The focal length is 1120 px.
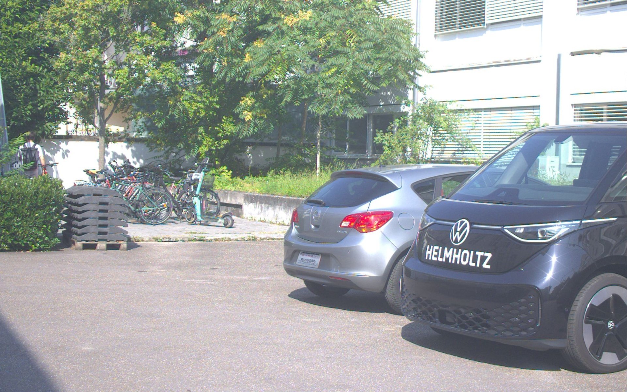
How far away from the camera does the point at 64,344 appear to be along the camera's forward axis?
28.2 ft

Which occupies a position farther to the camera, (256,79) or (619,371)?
(256,79)

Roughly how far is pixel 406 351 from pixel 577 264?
1649 mm

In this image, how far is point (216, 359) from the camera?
27.1ft

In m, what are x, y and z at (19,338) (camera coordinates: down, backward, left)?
(1.14, -8.81, 2.30)

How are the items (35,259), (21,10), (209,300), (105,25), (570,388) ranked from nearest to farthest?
(570,388) < (209,300) < (35,259) < (105,25) < (21,10)

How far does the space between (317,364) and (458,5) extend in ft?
69.8

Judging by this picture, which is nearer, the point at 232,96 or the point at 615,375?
the point at 615,375

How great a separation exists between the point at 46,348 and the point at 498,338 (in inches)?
132

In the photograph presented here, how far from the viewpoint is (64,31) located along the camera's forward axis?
25634mm

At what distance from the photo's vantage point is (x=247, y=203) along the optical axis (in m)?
24.8

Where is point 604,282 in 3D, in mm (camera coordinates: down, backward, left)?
(647, -8066, -2116)

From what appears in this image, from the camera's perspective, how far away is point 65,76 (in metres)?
29.4

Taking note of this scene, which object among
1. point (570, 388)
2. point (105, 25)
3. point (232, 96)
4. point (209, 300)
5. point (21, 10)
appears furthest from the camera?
point (21, 10)

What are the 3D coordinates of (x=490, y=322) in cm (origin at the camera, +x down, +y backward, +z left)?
(97, -840, -135)

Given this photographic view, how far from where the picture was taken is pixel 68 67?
972 inches

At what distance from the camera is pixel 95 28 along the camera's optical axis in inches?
966

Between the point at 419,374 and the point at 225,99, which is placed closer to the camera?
the point at 419,374

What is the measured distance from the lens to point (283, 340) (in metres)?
9.35

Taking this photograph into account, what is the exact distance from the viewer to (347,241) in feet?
35.2

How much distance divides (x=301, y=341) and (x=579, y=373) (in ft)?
7.44

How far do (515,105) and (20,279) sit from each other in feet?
48.7

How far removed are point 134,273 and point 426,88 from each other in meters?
11.8
